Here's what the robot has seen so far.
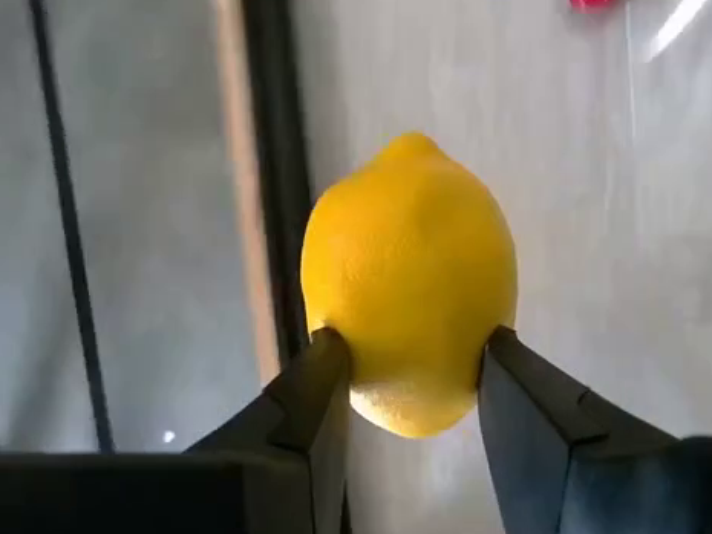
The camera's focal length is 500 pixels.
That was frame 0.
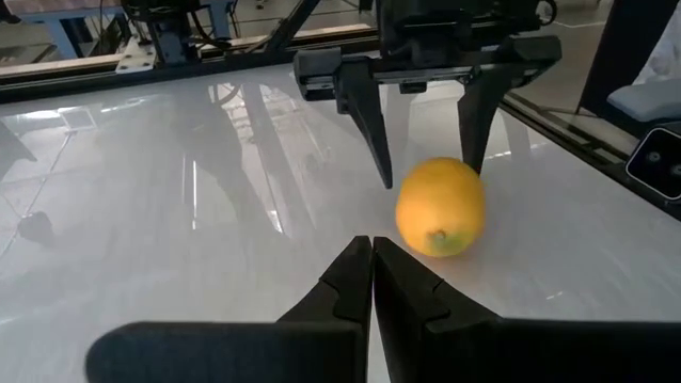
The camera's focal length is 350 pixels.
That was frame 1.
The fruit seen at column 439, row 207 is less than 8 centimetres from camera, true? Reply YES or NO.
NO.
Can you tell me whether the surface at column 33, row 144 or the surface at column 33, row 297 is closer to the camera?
The surface at column 33, row 297.
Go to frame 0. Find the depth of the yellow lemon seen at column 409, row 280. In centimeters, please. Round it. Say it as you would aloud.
Ten centimetres.
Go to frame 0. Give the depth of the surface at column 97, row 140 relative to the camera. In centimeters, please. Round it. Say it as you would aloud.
One hundred forty-five centimetres.
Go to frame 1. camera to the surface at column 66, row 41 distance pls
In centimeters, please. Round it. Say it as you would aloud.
One hundred twenty-seven centimetres.
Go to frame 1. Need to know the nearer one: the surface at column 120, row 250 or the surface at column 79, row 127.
The surface at column 120, row 250.
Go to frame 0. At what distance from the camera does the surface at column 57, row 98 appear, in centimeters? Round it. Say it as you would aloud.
One hundred forty-nine centimetres.
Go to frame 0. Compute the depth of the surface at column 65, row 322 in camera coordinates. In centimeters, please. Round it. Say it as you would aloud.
One hundred sixty-two centimetres.
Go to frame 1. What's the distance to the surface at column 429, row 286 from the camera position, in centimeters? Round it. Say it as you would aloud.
Seven centimetres.
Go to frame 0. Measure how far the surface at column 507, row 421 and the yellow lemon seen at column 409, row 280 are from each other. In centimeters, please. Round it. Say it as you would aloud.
Three centimetres.
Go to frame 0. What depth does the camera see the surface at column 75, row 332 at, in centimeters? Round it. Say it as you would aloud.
One hundred sixty centimetres.
